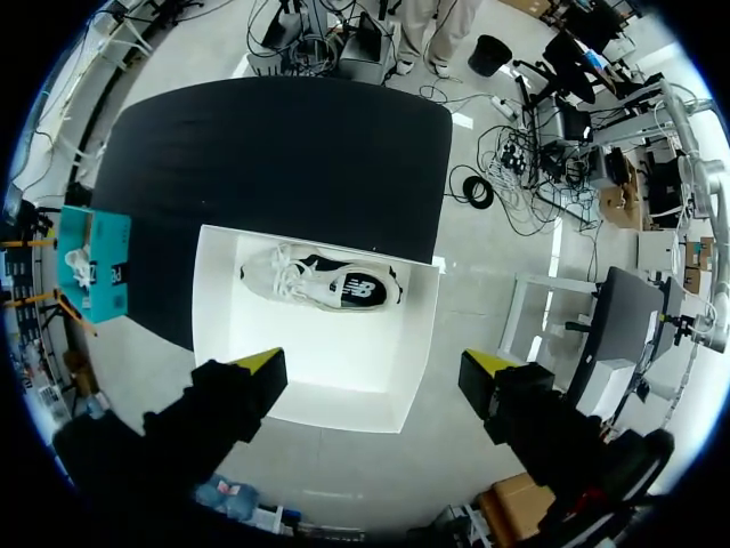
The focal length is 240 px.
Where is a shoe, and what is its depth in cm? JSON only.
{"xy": [292, 273], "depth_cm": 38.3}
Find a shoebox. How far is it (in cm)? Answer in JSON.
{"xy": [356, 364], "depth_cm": 48.1}
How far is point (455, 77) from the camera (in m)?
1.193
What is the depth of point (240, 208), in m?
0.442
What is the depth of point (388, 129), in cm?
45.4
